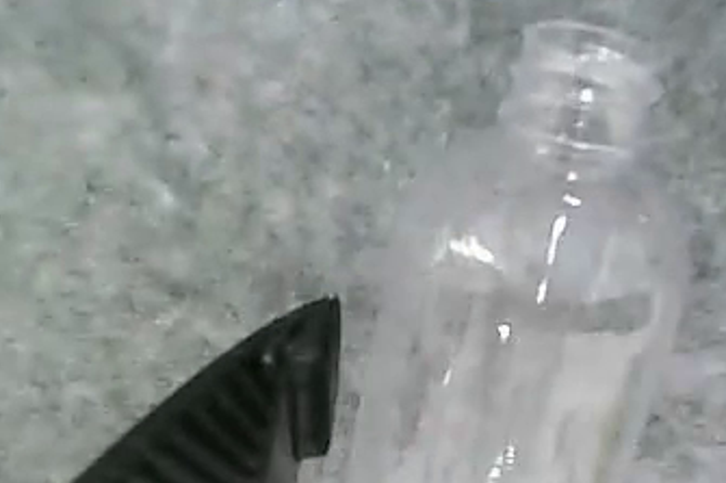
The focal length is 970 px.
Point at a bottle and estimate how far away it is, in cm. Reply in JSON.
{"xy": [536, 267], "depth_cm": 15.8}
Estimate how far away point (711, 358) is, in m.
0.17
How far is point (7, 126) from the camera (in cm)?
15.6
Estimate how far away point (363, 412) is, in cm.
16.5
